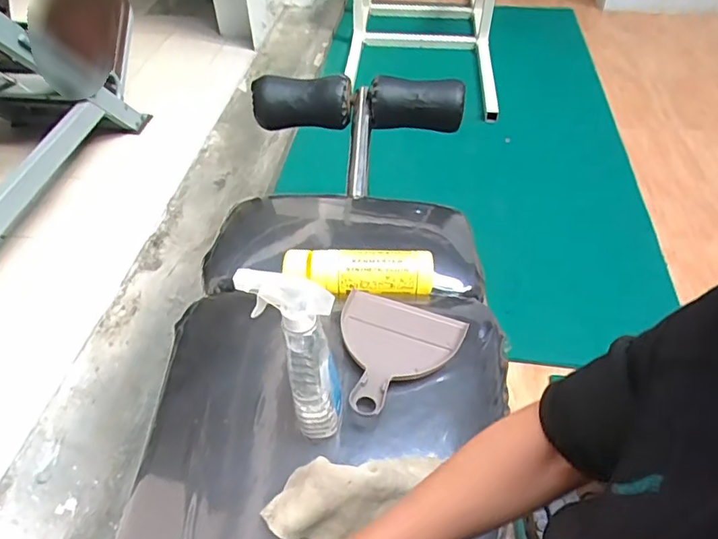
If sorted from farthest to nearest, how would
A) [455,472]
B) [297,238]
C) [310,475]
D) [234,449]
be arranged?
[297,238] → [234,449] → [310,475] → [455,472]

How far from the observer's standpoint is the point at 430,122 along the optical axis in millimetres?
1284

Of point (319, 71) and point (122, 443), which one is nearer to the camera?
point (122, 443)

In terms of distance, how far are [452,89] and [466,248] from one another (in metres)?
0.50

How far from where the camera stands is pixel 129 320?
4.875ft

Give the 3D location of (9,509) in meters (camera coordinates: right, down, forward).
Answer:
(-0.752, 0.515, 1.141)

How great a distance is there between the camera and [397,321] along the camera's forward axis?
2.348ft

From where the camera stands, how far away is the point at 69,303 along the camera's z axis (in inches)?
86.94

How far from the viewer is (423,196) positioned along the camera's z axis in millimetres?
1940

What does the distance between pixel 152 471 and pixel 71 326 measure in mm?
1824

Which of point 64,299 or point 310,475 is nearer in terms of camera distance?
point 310,475

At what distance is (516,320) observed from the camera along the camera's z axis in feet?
5.95

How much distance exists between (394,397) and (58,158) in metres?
2.14

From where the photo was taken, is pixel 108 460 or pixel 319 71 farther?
pixel 319 71

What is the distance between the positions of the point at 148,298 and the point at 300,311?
1.18 metres

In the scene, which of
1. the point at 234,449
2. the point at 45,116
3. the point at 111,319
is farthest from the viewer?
the point at 45,116

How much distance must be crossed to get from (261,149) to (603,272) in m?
1.32

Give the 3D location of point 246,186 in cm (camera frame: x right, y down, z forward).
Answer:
(-41.9, -31.1, 198.1)

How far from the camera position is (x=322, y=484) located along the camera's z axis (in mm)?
512

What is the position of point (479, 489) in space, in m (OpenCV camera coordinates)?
(0.082, 0.150, 0.361)

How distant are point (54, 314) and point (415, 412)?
1991mm

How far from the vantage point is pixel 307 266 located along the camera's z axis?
77.5 cm

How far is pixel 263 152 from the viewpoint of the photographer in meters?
2.06
